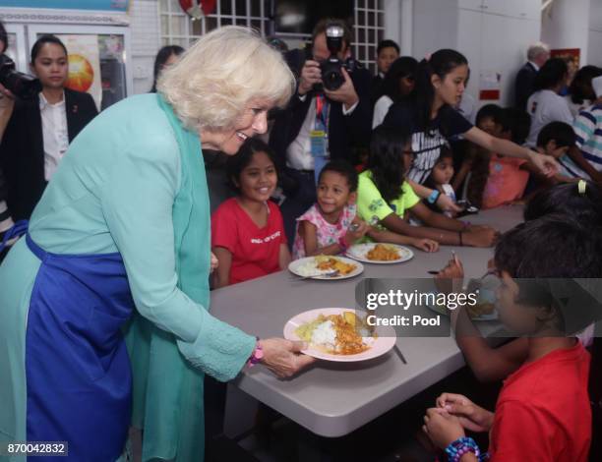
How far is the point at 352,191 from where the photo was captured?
235 cm

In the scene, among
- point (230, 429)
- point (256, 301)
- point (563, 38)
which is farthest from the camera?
point (563, 38)

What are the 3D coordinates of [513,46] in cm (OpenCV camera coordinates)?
(226, -196, 605)

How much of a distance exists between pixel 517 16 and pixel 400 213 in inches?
178

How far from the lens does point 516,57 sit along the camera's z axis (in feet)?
20.1

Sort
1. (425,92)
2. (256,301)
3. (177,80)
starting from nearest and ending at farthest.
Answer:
(177,80) → (256,301) → (425,92)

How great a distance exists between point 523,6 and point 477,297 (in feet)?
18.4

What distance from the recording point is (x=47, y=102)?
9.34 ft

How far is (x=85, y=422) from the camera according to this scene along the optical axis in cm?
118

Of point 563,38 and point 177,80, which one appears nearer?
point 177,80

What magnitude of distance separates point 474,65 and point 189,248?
199 inches

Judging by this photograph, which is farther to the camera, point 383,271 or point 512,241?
point 383,271

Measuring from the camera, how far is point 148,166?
3.38ft

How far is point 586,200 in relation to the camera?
5.29 ft

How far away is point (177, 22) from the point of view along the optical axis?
3955 millimetres

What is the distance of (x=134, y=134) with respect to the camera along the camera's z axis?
41.2 inches

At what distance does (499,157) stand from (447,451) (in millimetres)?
2757

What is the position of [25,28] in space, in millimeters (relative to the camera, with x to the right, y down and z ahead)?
(-1527, -1118, 3150)

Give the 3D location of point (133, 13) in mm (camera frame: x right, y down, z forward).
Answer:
(-1086, -1410, 3686)

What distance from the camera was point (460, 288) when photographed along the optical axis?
1.59 metres

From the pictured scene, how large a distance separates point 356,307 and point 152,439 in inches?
24.2

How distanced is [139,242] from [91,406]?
401 millimetres

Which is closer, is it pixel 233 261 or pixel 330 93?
pixel 233 261
